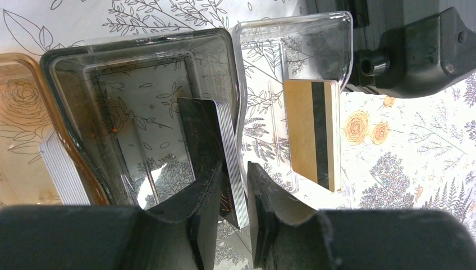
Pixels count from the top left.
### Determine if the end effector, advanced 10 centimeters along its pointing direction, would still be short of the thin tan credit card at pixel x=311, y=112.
No.

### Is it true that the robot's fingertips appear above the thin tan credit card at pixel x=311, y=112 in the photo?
No.

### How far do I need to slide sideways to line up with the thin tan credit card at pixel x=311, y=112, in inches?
2.2 inches right.

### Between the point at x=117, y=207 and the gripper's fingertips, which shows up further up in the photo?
The gripper's fingertips.

